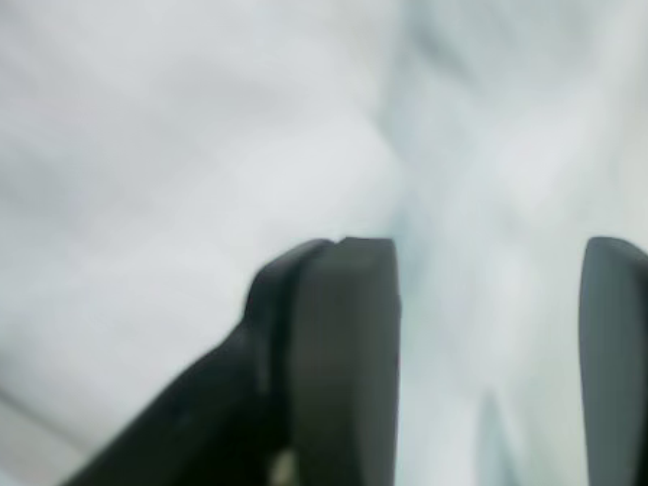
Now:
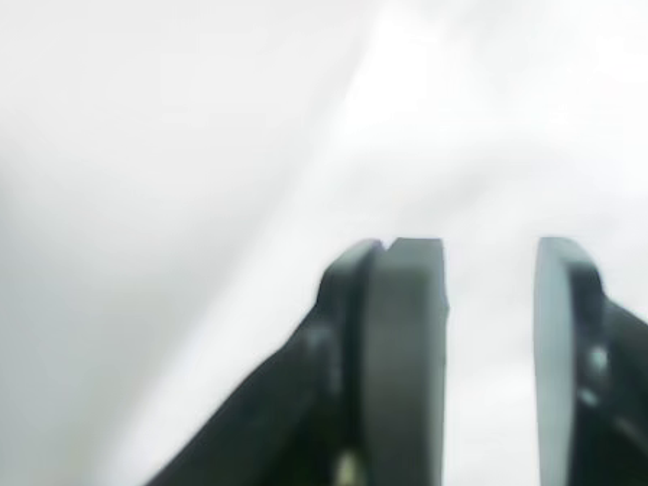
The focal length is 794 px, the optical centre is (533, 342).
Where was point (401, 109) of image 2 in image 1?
out of view
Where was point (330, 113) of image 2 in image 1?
out of view
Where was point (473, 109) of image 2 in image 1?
out of view
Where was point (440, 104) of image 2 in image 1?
out of view
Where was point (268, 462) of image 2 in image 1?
on the gripper
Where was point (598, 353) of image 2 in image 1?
on the gripper
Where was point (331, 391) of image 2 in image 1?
on the gripper
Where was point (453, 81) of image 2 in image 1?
out of view
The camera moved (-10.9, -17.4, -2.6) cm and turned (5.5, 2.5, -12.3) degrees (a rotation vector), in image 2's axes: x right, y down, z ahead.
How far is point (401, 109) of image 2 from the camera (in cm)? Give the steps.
In image 1: out of view, so can't triangulate
Depth ≈ 24.2 cm
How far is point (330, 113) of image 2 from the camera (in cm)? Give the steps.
In image 1: out of view, so can't triangulate
Depth ≈ 24.0 cm
